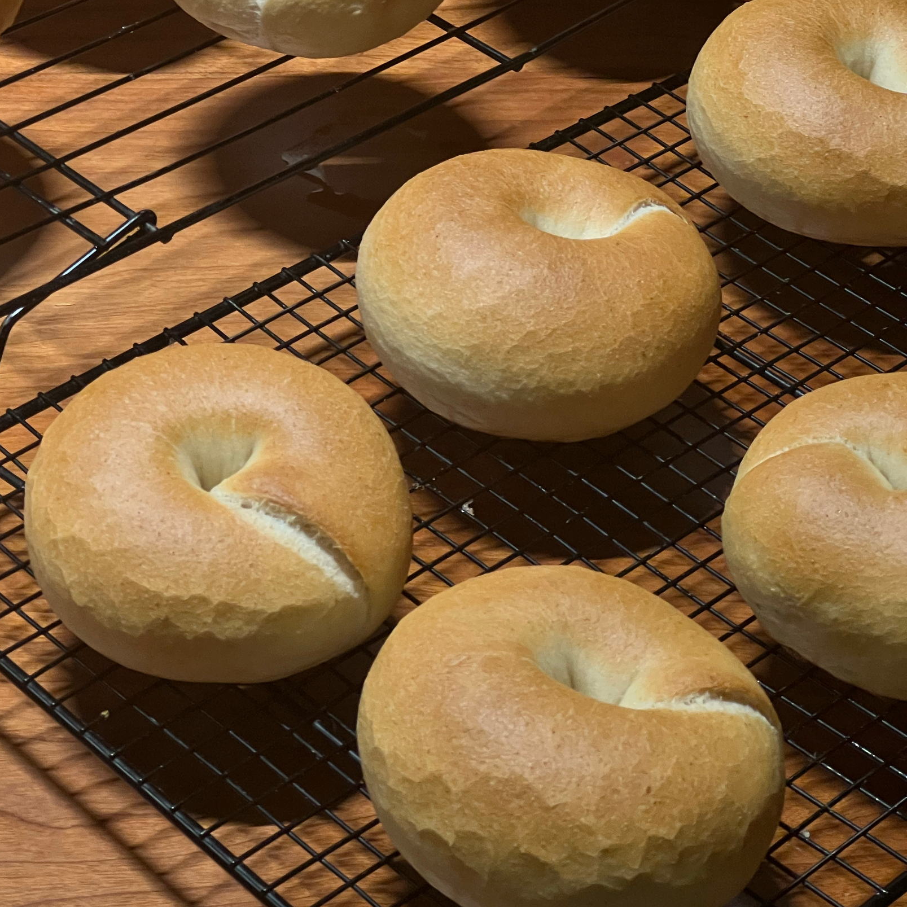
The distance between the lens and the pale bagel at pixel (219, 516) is 717 mm.
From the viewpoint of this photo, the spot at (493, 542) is 785 mm away.
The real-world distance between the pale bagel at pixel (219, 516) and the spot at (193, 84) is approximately 258 mm.
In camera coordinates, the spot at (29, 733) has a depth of 740 mm.
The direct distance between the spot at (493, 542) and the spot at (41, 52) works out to 268 mm.
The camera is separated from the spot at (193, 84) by 941 mm.
